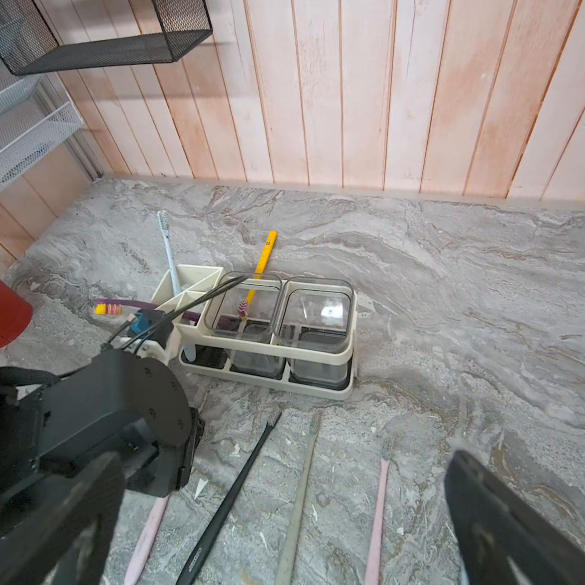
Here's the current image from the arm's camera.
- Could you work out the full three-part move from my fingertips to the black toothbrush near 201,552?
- 8.4cm to the left, 27.8cm down and 11.8cm forward in the hand's frame.
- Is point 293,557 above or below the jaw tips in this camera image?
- Point 293,557 appears below the jaw tips in the camera image.
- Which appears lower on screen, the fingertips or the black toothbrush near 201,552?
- In the image, the black toothbrush near 201,552 appears lower than the fingertips.
